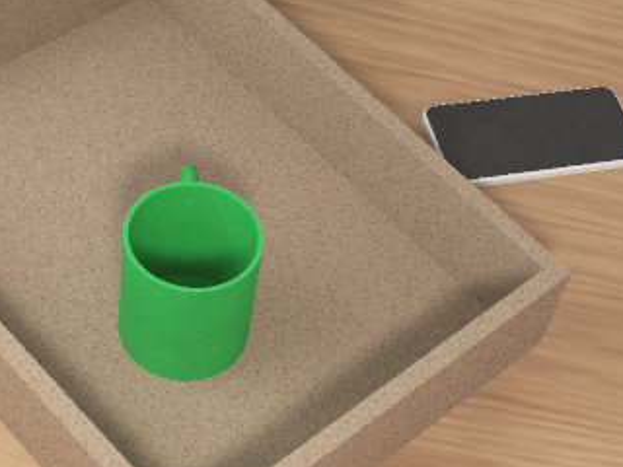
How far does the phone seen at (534, 135) lie from the point of view of this shot?
Options: 1059 mm | 2312 mm
-> 1059 mm
Check: the mug seen at (187, 253) nearer than 2200 mm to camera?
Options: Yes | No
-> Yes
Quick one: depth of the spot at pixel (608, 131)?
Options: 1899 mm | 3366 mm | 605 mm | 1072 mm
-> 1072 mm
quick q: the spot at pixel (326, 201) under 2000 mm from the cam?
Options: No | Yes
-> Yes
Which object has the greater depth, the spot at pixel (345, 423) or the spot at pixel (448, 119)?
Options: the spot at pixel (345, 423) | the spot at pixel (448, 119)
-> the spot at pixel (448, 119)
